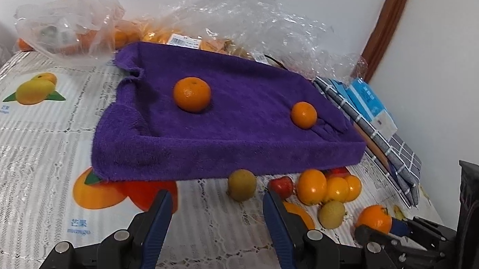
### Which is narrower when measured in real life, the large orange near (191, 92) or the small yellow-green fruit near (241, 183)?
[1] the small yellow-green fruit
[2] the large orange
[1]

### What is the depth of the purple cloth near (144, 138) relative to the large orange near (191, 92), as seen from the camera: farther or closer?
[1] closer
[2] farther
[1]

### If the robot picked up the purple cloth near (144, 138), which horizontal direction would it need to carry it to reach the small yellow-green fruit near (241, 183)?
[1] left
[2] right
[2]

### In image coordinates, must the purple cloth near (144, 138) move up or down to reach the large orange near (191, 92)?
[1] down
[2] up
[2]

